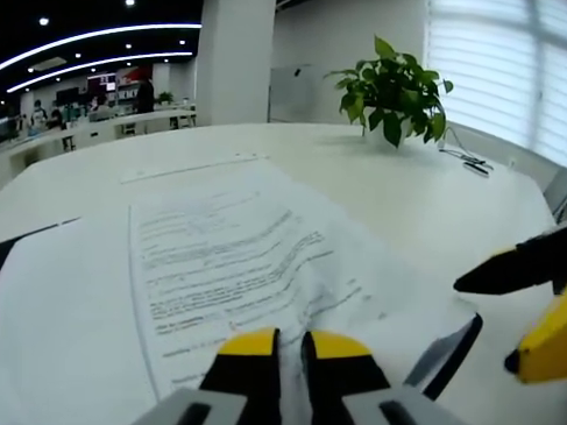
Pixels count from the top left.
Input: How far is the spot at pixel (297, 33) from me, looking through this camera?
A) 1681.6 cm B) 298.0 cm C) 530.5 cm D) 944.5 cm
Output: B)
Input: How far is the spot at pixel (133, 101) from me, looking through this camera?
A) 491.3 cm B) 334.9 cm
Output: B)
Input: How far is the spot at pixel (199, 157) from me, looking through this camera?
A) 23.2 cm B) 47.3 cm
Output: B)
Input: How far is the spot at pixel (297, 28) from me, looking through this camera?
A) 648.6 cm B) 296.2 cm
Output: B)
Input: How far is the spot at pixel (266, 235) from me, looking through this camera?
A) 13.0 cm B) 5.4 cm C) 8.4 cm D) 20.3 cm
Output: D)
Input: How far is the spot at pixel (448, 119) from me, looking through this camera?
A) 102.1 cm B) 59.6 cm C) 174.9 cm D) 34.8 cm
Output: C)
